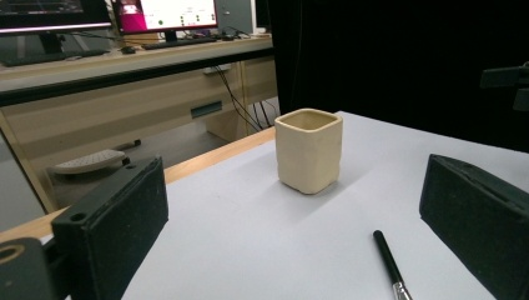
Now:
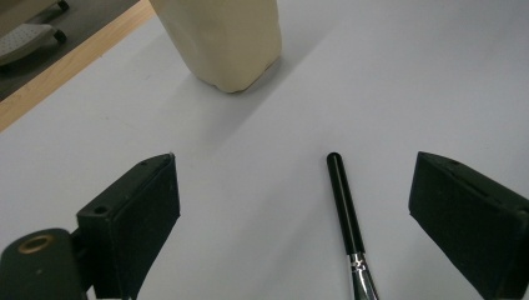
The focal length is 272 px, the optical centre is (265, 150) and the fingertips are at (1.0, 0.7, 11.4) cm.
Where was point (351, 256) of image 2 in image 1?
[396, 284]
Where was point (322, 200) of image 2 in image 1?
[371, 258]
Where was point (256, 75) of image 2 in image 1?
[323, 186]
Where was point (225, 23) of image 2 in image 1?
[318, 150]
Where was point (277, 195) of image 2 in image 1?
[340, 251]
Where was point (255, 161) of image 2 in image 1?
[323, 232]
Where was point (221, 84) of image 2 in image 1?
[302, 187]
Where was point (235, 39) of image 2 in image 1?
[320, 160]
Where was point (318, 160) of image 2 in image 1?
[367, 235]
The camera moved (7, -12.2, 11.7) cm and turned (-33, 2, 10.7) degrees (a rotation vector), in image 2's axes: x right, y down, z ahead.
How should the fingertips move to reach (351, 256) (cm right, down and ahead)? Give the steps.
In image 1: (396, 284)
Lens distortion: small
Corrected for the turn = (396, 284) rotated by (33, -2, -10.7) degrees = (381, 95)
Shift in y = 95 - 256 = -161 px
Pixels from centre = 95 - 150 = -55 px
Depth = (focal length * move down - pixels from centre * move ahead) / shift = (272 * (-12.2) - (-55) * 11.7) / (-161) = (-3318.4 - (-643.5)) / (-161) = -2674.9 / (-161) = 16.6 cm
Right of the camera = (x - centre x) * depth / focal length = (351 - 265) * 16.6 / 272 = 5.2 cm
Down from the camera = (y - centre y) * depth / focal length = (256 - 150) * 16.6 / 272 = 6.5 cm
Offset = (right, down, depth) - fingertips = (5.2, 6.5, 16.6) - (1.0, 0.7, 11.4) = (4.2, 5.8, 5.2) cm
Between the fingers? no
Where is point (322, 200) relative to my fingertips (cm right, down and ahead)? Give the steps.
In image 1: (371, 258)
Lens distortion: small
Corrected for the turn = (371, 258) rotated by (33, -2, -10.7) degrees = (359, 76)
Shift in y = 76 - 200 = -124 px
Pixels from centre = 76 - 150 = -74 px
Depth = (focal length * move down - pixels from centre * move ahead) / shift = (272 * (-12.2) - (-74) * 11.7) / (-124) = (-3318.4 - (-865.8)) / (-124) = -2452.6 / (-124) = 19.8 cm
Right of the camera = (x - centre x) * depth / focal length = (322 - 265) * 19.8 / 272 = 4.1 cm
Down from the camera = (y - centre y) * depth / focal length = (200 - 150) * 19.8 / 272 = 3.6 cm
Offset = (right, down, depth) - fingertips = (4.1, 3.6, 19.8) - (1.0, 0.7, 11.4) = (3.1, 2.9, 8.4) cm
Between the fingers? no
